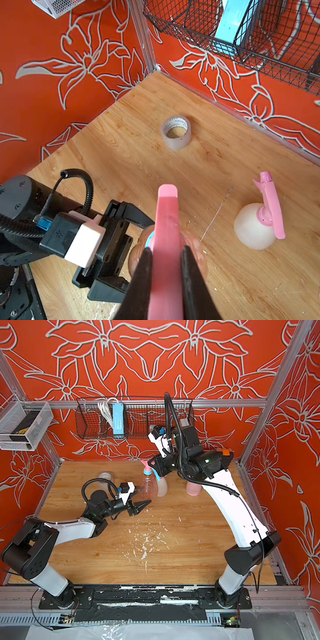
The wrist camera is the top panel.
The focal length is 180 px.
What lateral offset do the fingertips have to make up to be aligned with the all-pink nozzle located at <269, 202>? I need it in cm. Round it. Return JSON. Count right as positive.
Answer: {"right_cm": 15}
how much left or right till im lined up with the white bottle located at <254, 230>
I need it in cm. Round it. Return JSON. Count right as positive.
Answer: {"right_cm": 16}
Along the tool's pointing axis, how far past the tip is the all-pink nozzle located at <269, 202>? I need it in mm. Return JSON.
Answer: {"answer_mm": 154}
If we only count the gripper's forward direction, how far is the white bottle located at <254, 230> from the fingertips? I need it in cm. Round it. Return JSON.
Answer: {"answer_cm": 18}
